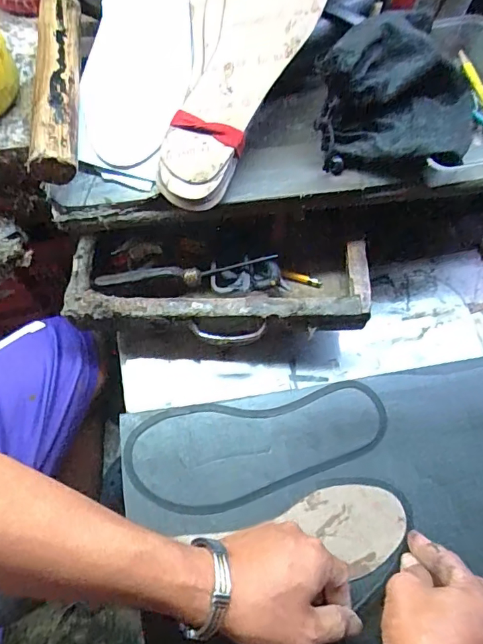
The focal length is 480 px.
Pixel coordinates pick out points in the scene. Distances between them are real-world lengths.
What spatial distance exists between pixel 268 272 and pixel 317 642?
312 millimetres

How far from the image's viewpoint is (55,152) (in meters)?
0.353

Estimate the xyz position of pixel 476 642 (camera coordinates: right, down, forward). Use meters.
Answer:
(0.154, 0.211, 0.318)

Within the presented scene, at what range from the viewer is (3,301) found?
2.878 ft

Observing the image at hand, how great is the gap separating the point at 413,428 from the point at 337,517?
11.6cm

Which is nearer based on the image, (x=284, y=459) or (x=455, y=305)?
(x=284, y=459)

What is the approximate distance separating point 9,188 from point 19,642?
2.508ft

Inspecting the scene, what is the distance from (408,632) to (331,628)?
58 millimetres

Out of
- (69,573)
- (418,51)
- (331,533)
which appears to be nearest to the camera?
(69,573)

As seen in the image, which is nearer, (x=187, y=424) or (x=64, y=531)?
(x=64, y=531)

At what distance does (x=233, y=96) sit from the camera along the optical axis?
0.390 metres

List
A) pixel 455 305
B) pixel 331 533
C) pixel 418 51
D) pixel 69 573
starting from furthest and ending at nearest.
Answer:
pixel 455 305 > pixel 331 533 > pixel 418 51 > pixel 69 573

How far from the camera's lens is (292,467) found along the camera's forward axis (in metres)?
0.457

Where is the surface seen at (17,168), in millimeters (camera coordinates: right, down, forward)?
(-200, -137, 423)

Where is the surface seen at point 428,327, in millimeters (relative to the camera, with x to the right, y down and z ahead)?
(214, 6, 547)

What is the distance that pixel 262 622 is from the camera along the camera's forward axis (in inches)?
12.35

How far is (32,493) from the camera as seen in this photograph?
293 mm

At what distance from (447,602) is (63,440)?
1.234 feet

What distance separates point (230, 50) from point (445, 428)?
0.402 metres

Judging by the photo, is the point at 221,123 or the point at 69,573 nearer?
the point at 69,573

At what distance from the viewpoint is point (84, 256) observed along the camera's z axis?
1.582 ft

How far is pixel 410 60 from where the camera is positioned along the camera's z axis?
0.385 metres

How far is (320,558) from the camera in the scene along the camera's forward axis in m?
0.359
